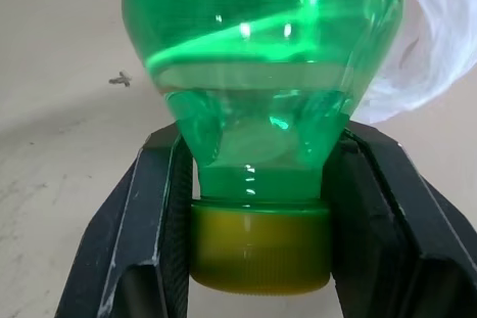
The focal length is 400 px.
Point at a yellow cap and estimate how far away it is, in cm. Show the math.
Pixel: (246, 251)
Endpoints: (191, 246), (330, 252)
Size in pixels = sqrt((330 - 191)^2 + (252 - 246)^2) = 139 px
True size: about 2.5 cm
Depth = focal length * true size / size in pixels = 400 * 2.5 / 139 = 7.2 cm
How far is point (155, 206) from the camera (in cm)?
6.6
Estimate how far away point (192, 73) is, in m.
0.069
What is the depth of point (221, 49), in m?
0.065
